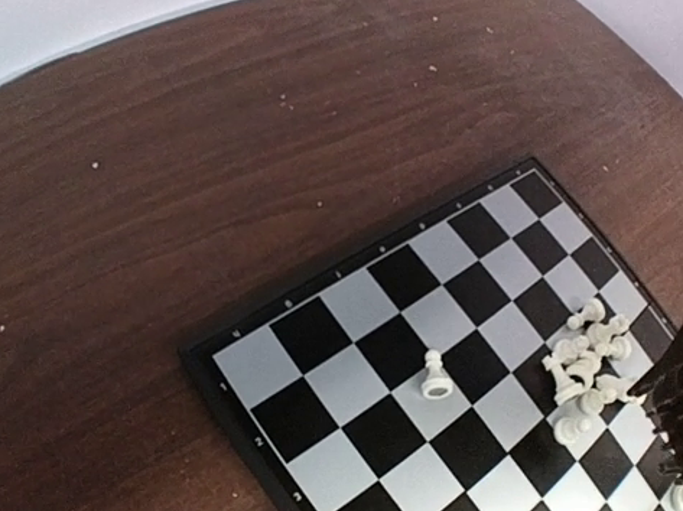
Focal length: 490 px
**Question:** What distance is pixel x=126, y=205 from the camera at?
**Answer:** 284 mm

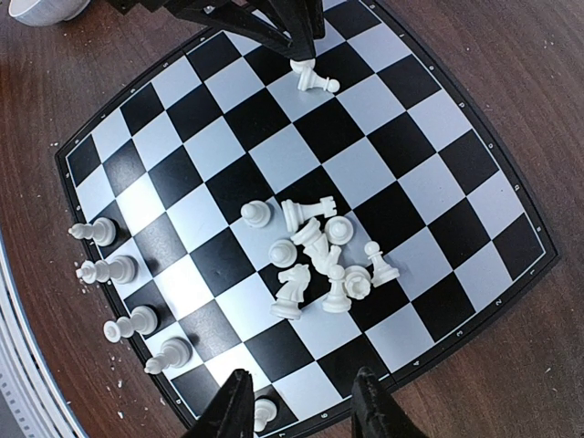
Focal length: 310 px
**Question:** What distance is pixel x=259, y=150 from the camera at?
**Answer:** 182 mm

